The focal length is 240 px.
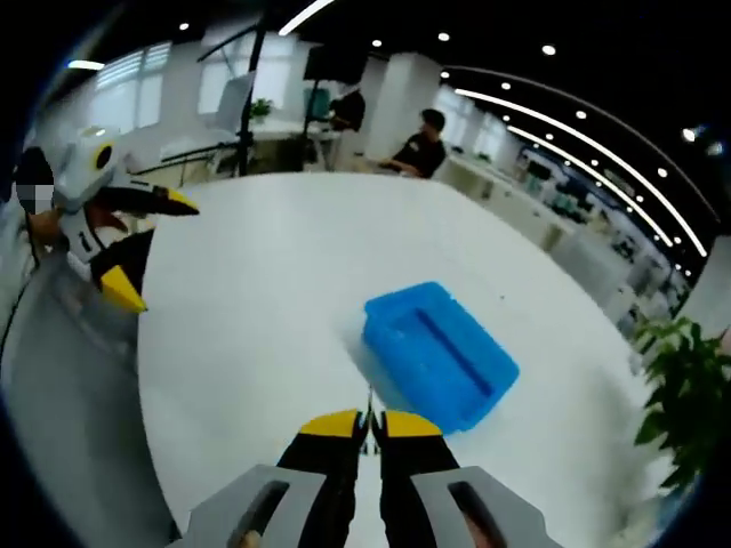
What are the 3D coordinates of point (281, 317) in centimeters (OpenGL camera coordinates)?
(-11.0, -3.6, -28.8)

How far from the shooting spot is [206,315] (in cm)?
25.6

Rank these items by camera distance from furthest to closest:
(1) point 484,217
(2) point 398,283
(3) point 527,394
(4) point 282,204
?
1. (1) point 484,217
2. (4) point 282,204
3. (2) point 398,283
4. (3) point 527,394

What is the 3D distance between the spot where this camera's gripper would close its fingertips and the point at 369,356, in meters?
0.155

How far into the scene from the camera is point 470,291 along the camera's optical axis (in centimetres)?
43.3

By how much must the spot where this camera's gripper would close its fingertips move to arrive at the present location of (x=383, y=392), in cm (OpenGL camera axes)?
(1.1, -5.0, -12.2)

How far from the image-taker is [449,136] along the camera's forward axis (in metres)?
4.209

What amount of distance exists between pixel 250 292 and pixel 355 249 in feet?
0.693

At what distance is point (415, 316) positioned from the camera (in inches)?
13.44

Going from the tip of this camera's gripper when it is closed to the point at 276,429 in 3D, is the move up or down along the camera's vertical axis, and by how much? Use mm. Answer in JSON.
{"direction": "down", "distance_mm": 70}

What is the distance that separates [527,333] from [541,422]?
0.183 m

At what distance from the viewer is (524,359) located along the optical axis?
13.11 inches

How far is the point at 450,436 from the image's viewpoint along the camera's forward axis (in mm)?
220

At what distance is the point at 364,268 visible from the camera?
40.6cm

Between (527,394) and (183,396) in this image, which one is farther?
(527,394)

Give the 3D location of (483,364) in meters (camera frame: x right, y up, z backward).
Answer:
(0.149, -0.097, -0.278)

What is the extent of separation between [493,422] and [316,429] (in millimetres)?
263

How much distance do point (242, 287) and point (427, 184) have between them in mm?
943

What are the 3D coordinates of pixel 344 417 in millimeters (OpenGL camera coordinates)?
(-11, -55, -94)

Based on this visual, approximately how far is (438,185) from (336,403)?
1065mm

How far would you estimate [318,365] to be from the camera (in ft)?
0.832

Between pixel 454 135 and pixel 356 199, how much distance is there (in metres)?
5.071

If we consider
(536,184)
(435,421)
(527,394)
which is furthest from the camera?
(536,184)

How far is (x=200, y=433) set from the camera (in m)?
0.157

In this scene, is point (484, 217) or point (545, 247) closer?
point (484, 217)

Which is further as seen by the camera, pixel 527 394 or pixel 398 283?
pixel 398 283

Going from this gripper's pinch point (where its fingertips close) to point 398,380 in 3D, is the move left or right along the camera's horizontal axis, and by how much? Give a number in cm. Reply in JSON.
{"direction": "right", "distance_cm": 2.8}
